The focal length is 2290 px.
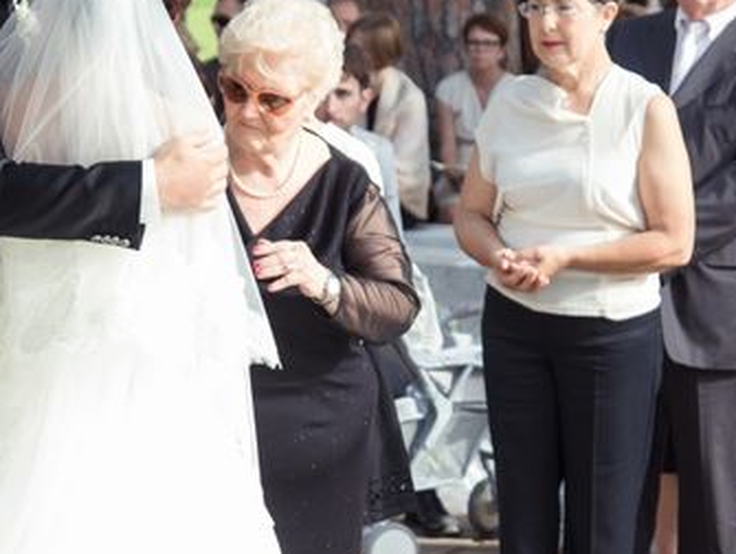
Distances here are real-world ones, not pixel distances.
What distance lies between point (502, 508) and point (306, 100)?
4.64 ft

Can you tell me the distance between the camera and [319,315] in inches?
192

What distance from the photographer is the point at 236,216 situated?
4.87 m

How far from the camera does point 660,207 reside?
5.43 m

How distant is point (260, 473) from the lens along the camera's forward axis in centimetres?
488

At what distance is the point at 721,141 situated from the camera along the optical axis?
6.07 m

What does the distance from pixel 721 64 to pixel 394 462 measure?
154 centimetres

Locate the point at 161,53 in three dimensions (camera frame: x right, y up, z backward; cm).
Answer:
(-39, 42, -436)

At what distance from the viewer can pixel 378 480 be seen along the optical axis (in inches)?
207

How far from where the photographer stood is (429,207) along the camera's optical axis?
10.0 metres

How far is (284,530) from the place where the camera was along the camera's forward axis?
196 inches

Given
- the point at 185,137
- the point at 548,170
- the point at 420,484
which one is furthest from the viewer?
the point at 420,484

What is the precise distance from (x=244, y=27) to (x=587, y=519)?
62.8 inches

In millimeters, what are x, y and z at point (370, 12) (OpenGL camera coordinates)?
(10, 1224, -10582)

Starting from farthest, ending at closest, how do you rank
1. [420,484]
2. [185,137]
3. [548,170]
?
[420,484], [548,170], [185,137]

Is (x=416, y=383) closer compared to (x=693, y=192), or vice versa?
(x=693, y=192)

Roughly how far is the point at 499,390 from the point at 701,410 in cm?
71

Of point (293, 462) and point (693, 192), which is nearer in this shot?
point (293, 462)

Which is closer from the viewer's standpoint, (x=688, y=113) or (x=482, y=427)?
(x=688, y=113)

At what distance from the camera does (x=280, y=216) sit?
4.90 metres

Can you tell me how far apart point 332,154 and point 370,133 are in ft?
14.5

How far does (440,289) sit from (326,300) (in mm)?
3661

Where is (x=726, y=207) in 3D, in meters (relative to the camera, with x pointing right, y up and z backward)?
(0.94, 0.18, -5.96)
